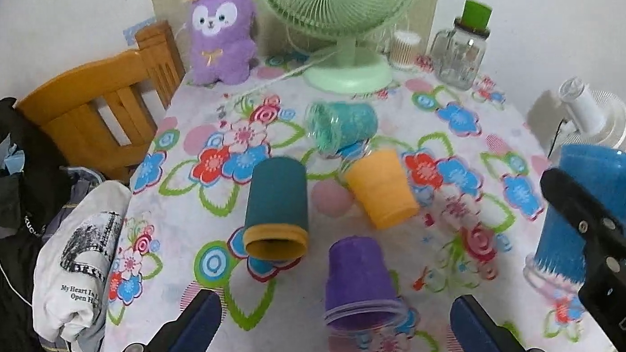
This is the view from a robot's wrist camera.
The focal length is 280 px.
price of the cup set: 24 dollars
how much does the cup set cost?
the cup set costs 24 dollars.
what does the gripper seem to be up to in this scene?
probably picking up or sorting cups
The dark teal cup at (277,209) width? I need it in cm. No need to be exact. Write numbers in words.
Six centimetres.
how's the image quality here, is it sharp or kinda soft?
a bit soft and grainy
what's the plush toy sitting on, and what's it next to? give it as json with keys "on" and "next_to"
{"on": "table", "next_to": "green fan"}
